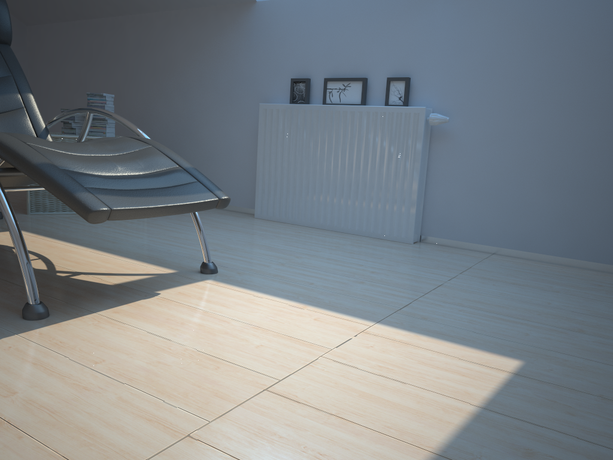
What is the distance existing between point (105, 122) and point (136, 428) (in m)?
2.99

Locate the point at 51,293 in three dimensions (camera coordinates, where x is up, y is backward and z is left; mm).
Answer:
(-223, -1854, 889)

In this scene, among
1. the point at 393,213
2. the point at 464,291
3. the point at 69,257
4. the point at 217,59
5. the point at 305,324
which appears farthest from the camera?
the point at 217,59

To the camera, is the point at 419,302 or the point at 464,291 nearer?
the point at 419,302

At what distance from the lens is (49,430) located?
1033mm

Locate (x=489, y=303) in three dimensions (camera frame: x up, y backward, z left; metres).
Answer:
(-0.29, -2.05, -0.71)

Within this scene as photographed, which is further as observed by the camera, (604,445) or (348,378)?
(348,378)

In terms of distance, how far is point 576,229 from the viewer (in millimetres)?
2779

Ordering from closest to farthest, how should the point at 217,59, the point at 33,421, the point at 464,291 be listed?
1. the point at 33,421
2. the point at 464,291
3. the point at 217,59

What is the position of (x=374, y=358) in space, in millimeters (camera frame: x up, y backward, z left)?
(-355, -1468, -188)

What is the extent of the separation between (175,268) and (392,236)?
1430 mm

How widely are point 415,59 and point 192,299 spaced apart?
206 centimetres

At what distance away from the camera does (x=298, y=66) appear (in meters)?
3.59

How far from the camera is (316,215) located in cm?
350

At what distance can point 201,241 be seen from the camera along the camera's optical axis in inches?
88.4

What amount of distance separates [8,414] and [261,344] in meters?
0.65

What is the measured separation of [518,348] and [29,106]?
2506mm

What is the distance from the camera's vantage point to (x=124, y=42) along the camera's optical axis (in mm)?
4503

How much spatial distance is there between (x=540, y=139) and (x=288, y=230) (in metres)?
1.55

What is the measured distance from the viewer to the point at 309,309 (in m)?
1.85

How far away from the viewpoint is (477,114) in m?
2.99

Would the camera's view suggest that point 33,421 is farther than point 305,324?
No

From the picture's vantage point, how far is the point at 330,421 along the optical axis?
1.13 m
